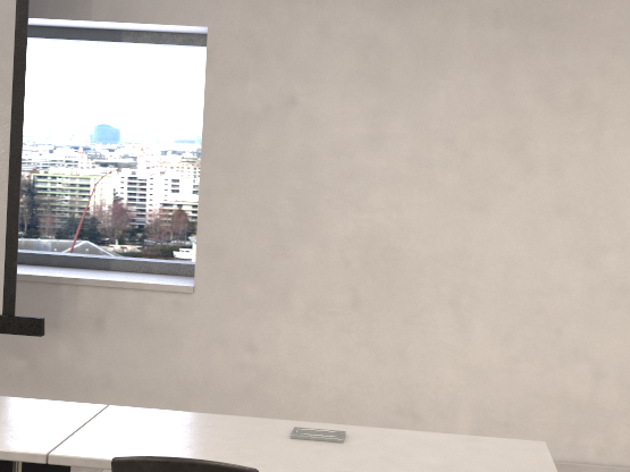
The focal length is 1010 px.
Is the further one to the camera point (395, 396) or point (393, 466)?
point (395, 396)

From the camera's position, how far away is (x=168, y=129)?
5.95 m

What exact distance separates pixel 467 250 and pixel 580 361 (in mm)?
844

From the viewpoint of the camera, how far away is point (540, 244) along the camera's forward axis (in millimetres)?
5346

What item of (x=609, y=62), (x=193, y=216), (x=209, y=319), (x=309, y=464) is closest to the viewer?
(x=309, y=464)

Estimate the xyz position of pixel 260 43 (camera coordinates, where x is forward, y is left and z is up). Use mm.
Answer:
(5420, 295, 1042)

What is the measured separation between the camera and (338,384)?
18.1 feet

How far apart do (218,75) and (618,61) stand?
2.13m

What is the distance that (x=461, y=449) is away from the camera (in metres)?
3.26

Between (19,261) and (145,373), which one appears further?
(19,261)

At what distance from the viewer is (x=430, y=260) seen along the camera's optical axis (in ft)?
17.8

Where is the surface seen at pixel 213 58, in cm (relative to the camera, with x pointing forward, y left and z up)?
(545, 55, 97)

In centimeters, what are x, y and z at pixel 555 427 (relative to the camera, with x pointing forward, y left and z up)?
(542, -129, -102)

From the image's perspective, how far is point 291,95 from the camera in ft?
17.8

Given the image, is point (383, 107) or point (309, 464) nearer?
point (309, 464)

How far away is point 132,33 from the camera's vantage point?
5869mm

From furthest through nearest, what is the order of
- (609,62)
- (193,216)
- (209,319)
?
(193,216)
(209,319)
(609,62)

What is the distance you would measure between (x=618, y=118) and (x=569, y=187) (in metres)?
0.44

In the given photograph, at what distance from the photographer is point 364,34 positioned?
5.35 metres

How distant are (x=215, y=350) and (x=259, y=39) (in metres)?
1.72

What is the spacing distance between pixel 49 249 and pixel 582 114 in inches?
126

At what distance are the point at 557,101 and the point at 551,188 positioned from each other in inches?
18.3

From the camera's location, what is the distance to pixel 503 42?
17.3 feet
